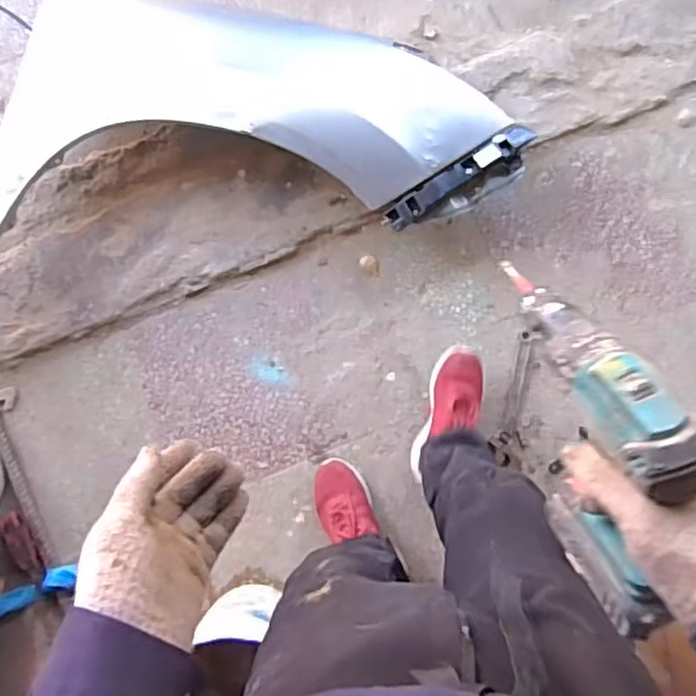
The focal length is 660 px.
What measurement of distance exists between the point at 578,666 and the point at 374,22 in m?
1.26

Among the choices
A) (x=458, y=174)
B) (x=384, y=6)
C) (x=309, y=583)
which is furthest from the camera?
(x=384, y=6)

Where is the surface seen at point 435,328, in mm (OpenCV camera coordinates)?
(184, -52, 1436)

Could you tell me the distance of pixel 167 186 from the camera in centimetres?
141.0

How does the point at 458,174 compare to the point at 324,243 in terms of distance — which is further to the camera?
the point at 324,243

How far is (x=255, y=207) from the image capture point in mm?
1422

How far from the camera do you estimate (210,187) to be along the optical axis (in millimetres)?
1414

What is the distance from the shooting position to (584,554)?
55.8 centimetres

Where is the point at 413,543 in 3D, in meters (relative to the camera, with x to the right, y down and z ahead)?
(0.128, 0.375, 1.412)

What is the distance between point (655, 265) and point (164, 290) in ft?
3.47

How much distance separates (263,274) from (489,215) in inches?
19.84

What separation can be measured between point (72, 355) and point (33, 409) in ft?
0.47

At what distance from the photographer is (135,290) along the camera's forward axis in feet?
4.71

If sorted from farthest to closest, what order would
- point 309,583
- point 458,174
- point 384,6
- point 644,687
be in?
point 384,6 > point 458,174 > point 309,583 > point 644,687

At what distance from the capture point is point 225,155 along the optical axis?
1.41 m

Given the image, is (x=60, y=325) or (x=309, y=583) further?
(x=60, y=325)

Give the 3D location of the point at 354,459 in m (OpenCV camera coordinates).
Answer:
(0.009, 0.218, 1.436)

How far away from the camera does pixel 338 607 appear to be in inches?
30.61

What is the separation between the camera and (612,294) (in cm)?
139.1

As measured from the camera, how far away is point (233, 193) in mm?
1417

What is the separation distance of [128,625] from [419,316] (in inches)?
41.53

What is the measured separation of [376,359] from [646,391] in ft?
3.42

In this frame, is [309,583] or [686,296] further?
[686,296]
